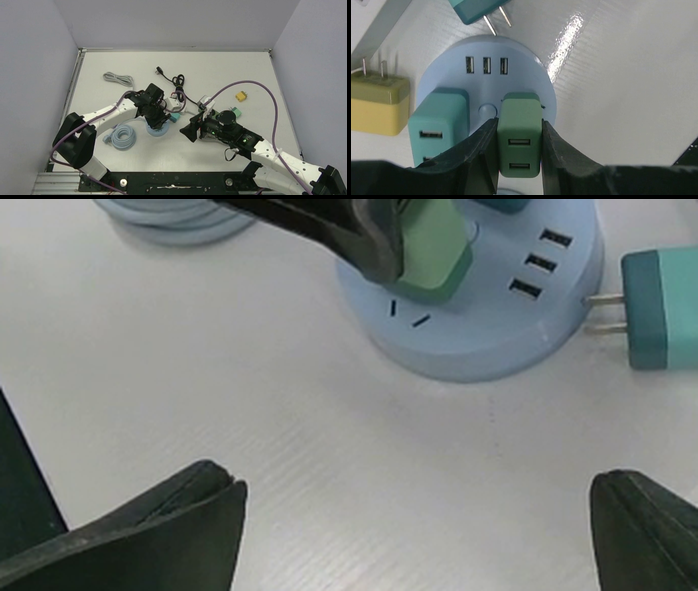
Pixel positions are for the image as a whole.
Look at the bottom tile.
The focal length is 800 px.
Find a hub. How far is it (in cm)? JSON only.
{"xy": [483, 319], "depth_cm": 30.3}
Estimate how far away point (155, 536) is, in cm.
10.5
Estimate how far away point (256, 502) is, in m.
0.332
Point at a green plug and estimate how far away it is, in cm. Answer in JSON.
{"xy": [433, 244], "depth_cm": 27.4}
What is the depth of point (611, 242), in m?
0.330
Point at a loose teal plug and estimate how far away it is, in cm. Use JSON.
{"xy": [690, 305], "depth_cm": 28.4}
